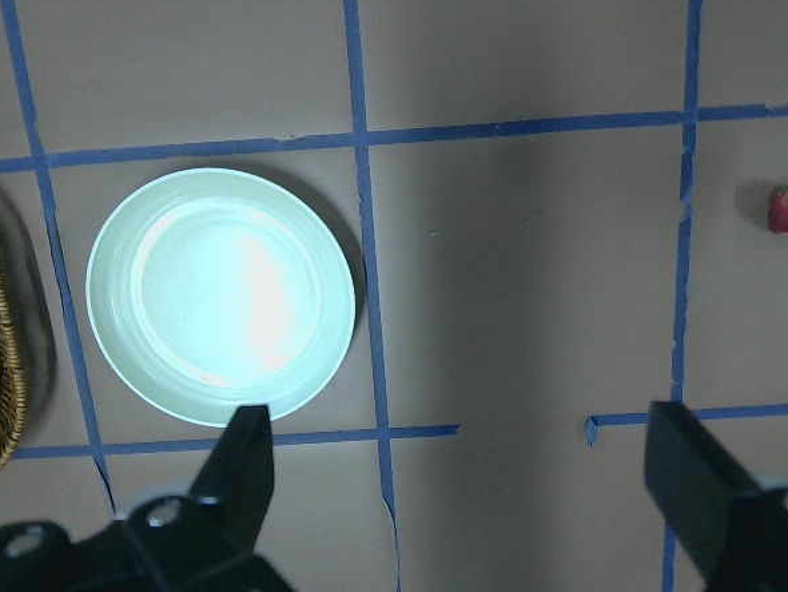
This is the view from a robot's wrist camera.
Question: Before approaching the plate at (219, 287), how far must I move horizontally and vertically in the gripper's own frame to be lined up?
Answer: left by 16.5 centimeters; down by 4.1 centimeters

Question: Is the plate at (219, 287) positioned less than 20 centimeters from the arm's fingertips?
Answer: no

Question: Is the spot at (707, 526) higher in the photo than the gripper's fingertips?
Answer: no

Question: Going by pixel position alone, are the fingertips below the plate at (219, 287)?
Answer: yes

